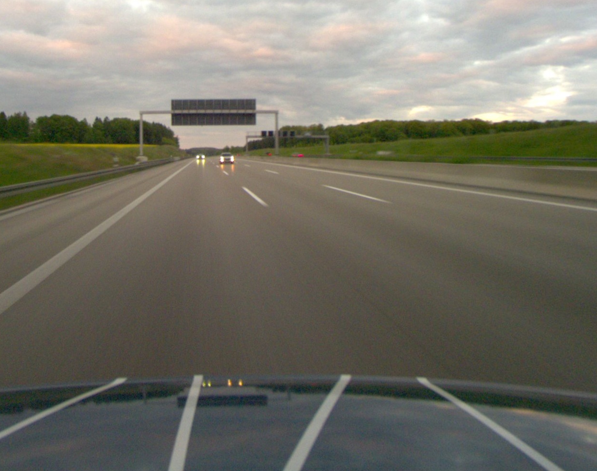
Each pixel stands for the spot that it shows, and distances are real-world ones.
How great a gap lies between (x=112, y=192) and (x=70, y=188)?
1863 mm

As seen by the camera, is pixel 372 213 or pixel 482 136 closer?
pixel 372 213

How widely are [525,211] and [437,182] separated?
8155 mm

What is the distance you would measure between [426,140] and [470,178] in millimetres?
59007

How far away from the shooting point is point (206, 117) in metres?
63.3

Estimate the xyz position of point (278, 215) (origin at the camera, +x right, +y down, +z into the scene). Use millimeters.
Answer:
(-613, -516, 11504)

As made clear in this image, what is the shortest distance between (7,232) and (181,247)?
4.48 m

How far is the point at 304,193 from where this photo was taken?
55.9ft

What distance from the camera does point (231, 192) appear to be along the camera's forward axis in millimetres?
17536

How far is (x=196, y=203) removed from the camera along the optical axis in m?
14.0

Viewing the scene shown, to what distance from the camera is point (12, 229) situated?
915 centimetres

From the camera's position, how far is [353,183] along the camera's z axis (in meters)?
21.9

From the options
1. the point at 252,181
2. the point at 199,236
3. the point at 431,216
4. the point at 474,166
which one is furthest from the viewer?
the point at 252,181

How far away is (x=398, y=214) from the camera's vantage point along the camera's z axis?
39.1 feet

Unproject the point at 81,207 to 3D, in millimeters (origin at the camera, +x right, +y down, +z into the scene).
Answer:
(-6972, -790, 12966)

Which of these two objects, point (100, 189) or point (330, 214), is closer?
point (330, 214)

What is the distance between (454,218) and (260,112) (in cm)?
5657

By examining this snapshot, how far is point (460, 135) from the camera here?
67767mm

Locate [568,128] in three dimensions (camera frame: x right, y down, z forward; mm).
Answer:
(26110, -11194, 49844)

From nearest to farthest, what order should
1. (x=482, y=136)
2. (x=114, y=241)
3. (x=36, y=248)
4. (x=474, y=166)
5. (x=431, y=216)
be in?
(x=36, y=248)
(x=114, y=241)
(x=431, y=216)
(x=474, y=166)
(x=482, y=136)

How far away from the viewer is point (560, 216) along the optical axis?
11676 mm

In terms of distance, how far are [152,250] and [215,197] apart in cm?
858

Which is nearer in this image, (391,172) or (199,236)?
(199,236)
